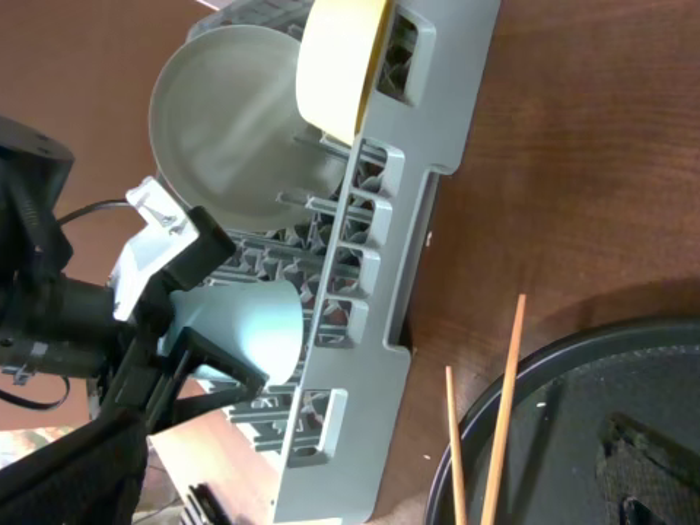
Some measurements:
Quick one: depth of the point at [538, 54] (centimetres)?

about 34.7cm

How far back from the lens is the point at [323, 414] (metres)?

about 0.372m

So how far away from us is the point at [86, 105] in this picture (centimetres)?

about 79.5cm

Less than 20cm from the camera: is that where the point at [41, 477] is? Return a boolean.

true

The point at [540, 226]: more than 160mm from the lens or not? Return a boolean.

true

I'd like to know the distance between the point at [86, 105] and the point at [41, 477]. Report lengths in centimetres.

about 87.6cm

